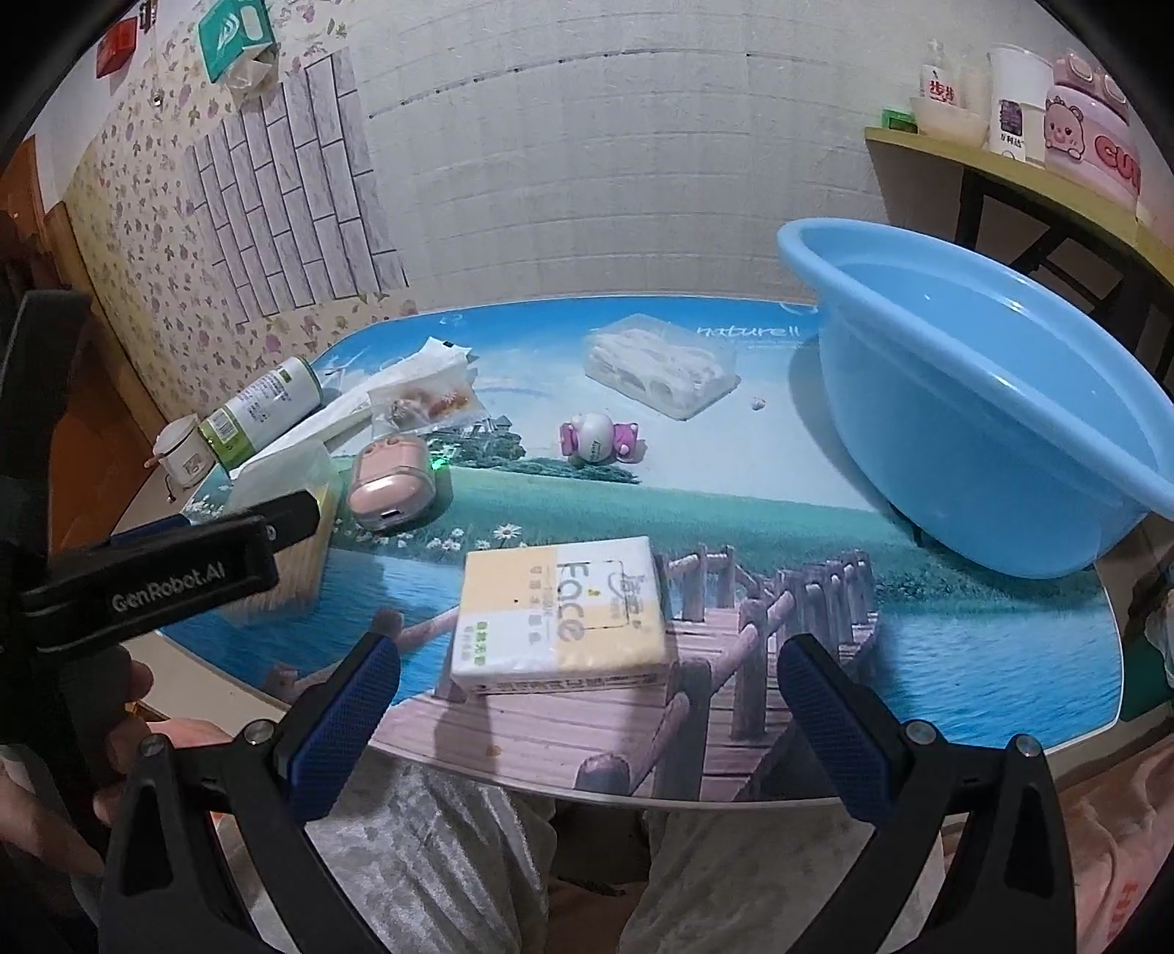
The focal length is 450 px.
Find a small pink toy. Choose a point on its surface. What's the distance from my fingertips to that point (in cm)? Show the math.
Where the fingertips would meet: at (591, 626), depth ≈ 12.9 cm
Small pink toy: at (588, 439), depth ≈ 19.3 cm
Ahead = object depth − fingertip depth = 19.3 − 12.9 = 6.4 cm
Right of the fingertips ≈ -0.1 cm
Down from the fingertips ≈ -6.4 cm
Straight-line distance = √(ahead² + right² + down²) = √(6.4² + (-0.1)² + (-6.4)²) = 9.1 cm
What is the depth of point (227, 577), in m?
0.097
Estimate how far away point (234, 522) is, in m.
0.101
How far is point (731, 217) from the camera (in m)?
0.629
